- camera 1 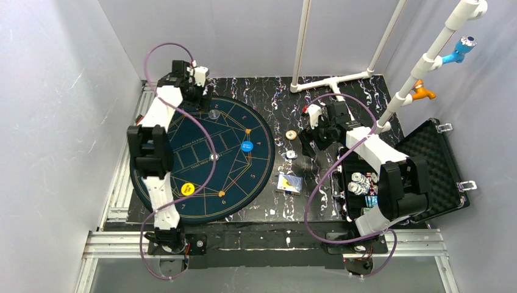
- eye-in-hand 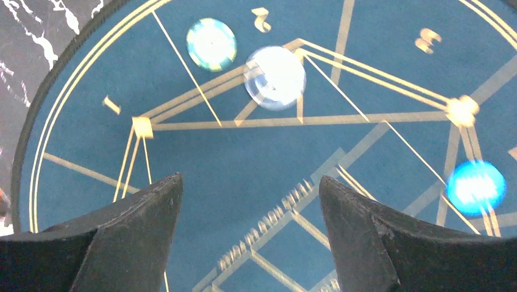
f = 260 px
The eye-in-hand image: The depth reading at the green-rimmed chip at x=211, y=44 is 21.8 centimetres.
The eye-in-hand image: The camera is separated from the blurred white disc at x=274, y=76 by 22.4 centimetres.
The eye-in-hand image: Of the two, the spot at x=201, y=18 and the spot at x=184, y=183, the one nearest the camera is the spot at x=201, y=18.
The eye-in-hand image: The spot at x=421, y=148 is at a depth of 24.5 centimetres.
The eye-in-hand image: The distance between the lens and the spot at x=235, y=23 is 21.5 centimetres.
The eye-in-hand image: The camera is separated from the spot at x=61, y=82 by 22.6 centimetres.
